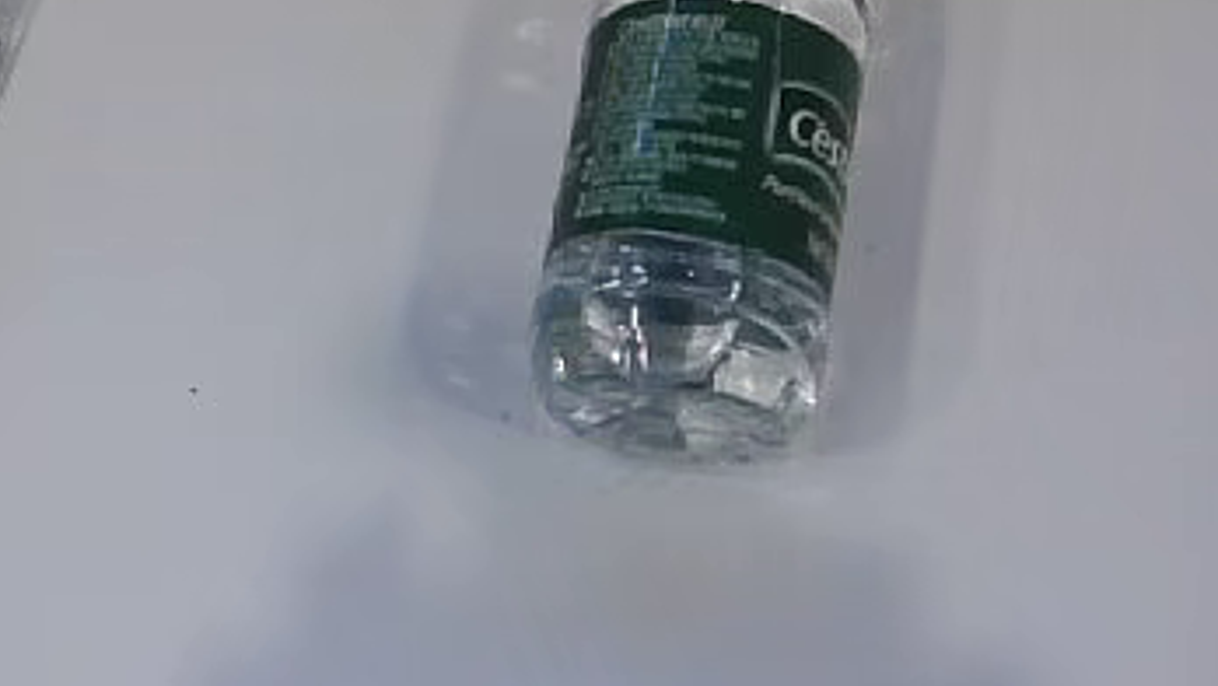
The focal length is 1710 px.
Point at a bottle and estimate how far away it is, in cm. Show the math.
Location: (701, 187)
Edges: (587, 50), (857, 84)
Span in pixels = √((857 − 587)² + (84 − 50)²) = 272 px
True span ≈ 5.7 cm
Distance = focal length × true span ÷ span in pixels = 1710 × 5.7 ÷ 272 = 35.8 cm
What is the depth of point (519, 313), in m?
0.399
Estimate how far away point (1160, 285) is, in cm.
37.0
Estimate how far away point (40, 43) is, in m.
0.451
